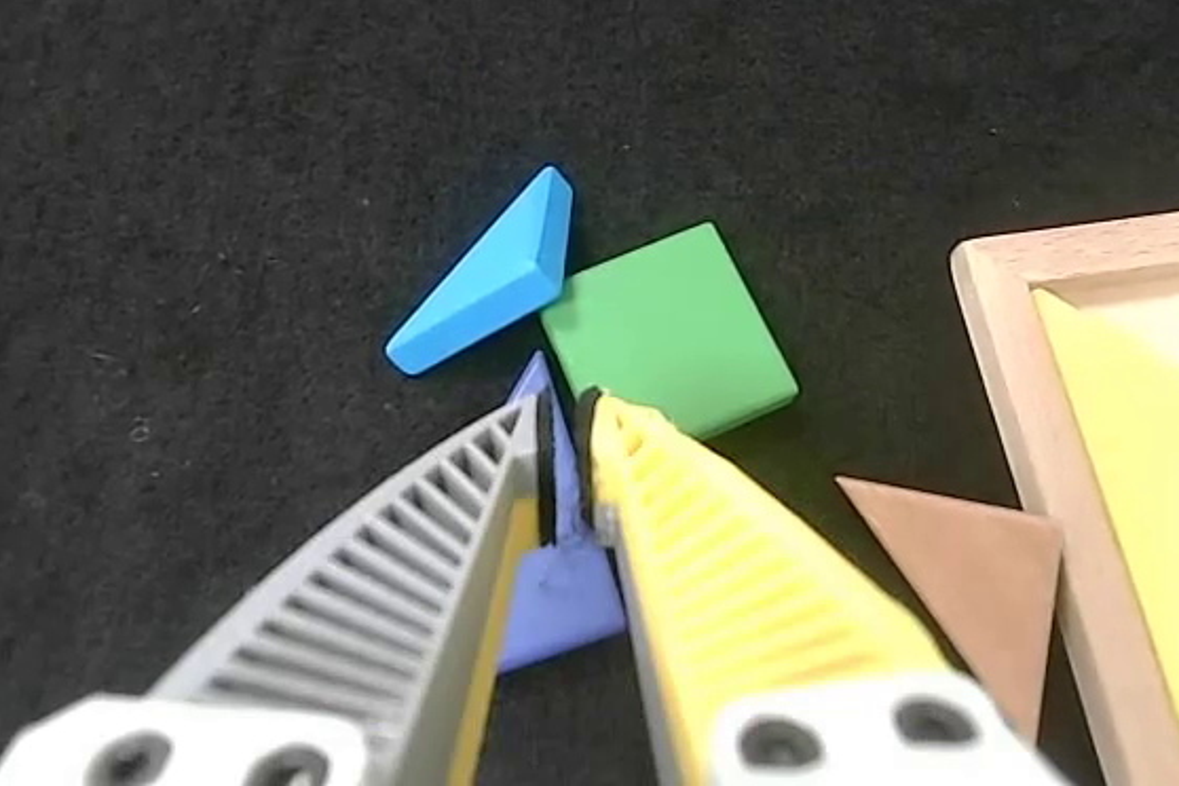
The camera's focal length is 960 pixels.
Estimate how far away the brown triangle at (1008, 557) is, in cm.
15.7
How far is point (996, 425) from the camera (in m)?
0.17
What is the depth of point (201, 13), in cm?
20.8
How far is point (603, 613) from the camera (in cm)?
14.9
